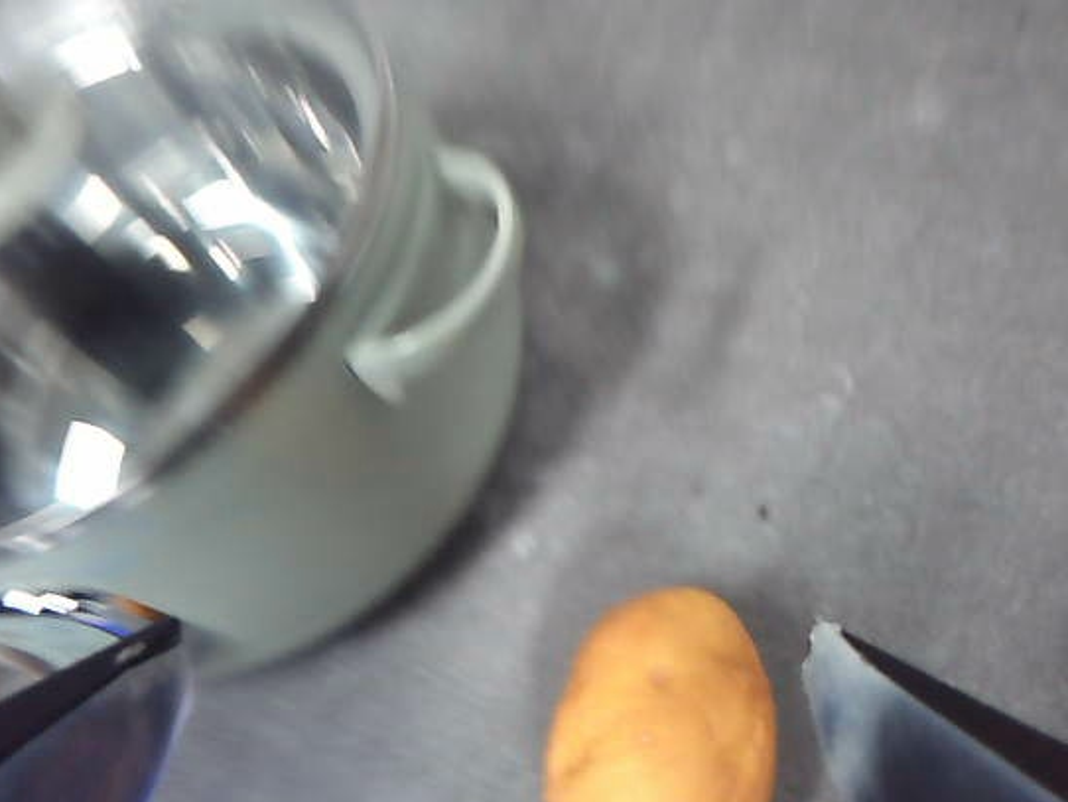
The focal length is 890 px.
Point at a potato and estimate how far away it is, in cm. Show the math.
Pixel: (663, 734)
Edges: (546, 766), (773, 766)
Span in the image = 773 - 546 = 227 px
Physical span ≈ 6.2 cm
Distance = focal length * physical span / span in the image = 890 * 6.2 / 227 = 24.3 cm
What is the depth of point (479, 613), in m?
0.329
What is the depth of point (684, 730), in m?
0.238
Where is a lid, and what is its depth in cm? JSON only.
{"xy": [62, 138], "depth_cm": 24.7}
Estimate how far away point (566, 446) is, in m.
0.347
